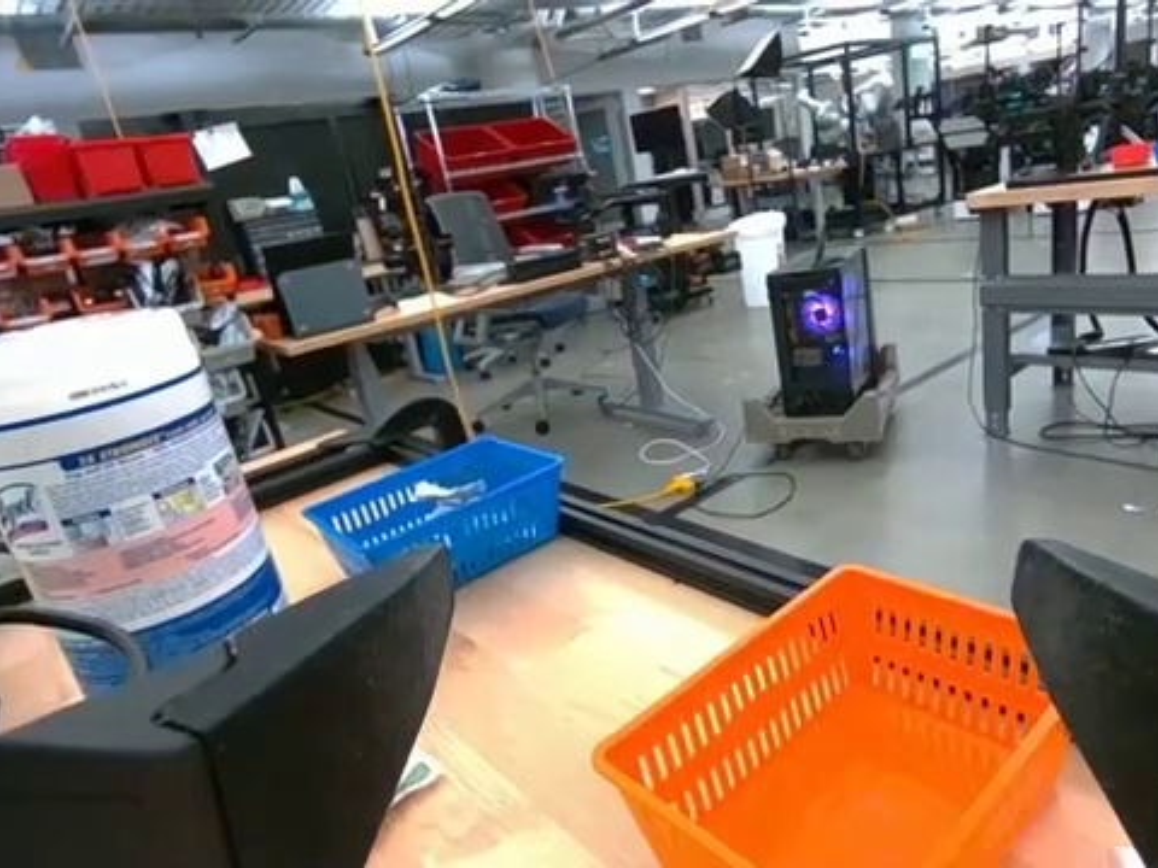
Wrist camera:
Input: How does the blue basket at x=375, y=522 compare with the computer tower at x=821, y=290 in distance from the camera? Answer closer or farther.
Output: closer
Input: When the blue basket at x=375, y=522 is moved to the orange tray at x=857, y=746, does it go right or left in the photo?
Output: right
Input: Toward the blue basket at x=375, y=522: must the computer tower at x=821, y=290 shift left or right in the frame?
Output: left
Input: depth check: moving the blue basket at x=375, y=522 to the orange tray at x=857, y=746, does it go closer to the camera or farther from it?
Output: closer
